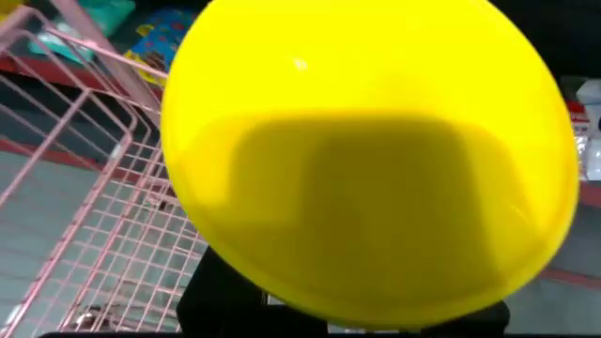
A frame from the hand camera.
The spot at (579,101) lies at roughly 661mm from the camera.
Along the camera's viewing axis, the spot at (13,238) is 923mm out.
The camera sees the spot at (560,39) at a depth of 685mm.
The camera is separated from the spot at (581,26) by 658mm.
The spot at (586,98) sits 660mm from the camera.
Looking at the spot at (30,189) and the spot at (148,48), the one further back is the spot at (30,189).
